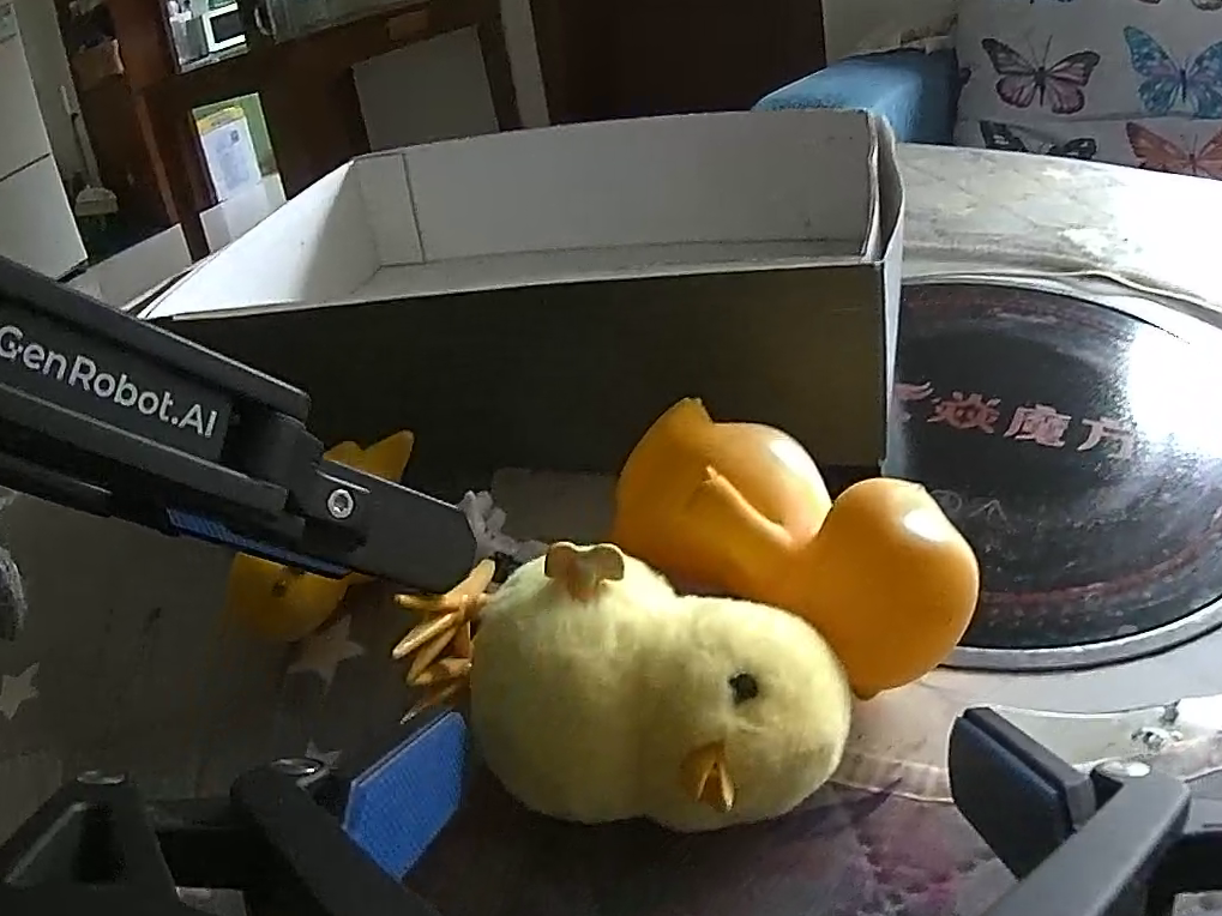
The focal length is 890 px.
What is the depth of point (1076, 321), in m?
0.354
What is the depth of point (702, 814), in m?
0.157
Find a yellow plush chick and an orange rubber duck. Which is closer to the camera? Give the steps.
Yellow plush chick: pixel (661, 706), depth ≈ 15.4 cm
Orange rubber duck: pixel (805, 550), depth ≈ 19.7 cm
Depths: 15.4 < 19.7
Closer to the camera: yellow plush chick
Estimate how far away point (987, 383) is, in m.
0.322
